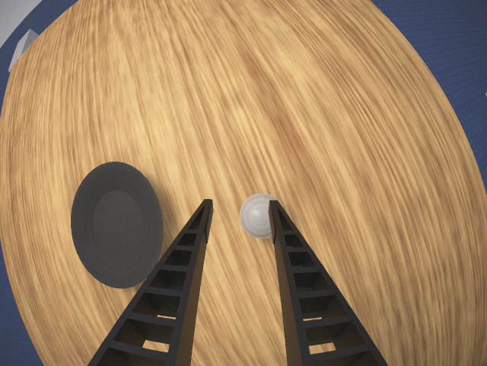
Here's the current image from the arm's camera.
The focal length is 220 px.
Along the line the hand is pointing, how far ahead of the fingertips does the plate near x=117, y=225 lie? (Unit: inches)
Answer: 3.6 in
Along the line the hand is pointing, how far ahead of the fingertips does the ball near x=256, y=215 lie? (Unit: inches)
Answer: 2.1 in
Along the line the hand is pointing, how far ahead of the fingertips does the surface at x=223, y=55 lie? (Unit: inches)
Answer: 8.5 in
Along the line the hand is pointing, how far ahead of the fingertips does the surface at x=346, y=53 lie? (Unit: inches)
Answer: 7.8 in
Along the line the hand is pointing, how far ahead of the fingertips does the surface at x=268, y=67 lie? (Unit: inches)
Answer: 7.6 in
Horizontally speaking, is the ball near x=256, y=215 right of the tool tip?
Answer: yes
